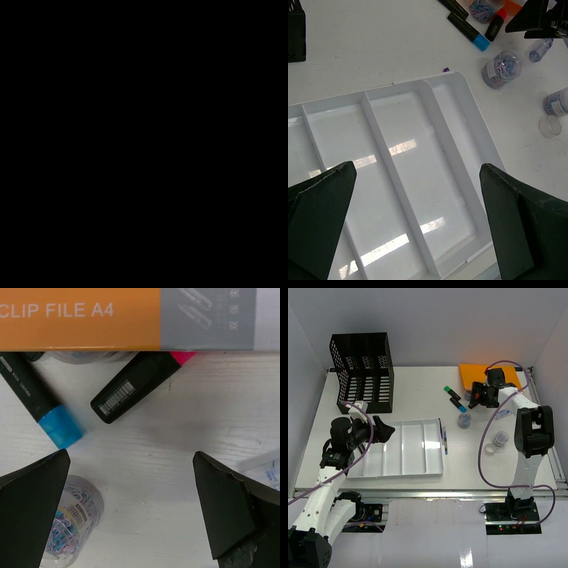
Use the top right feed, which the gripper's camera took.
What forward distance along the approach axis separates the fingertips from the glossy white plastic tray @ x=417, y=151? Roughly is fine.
Around 13 centimeters forward.
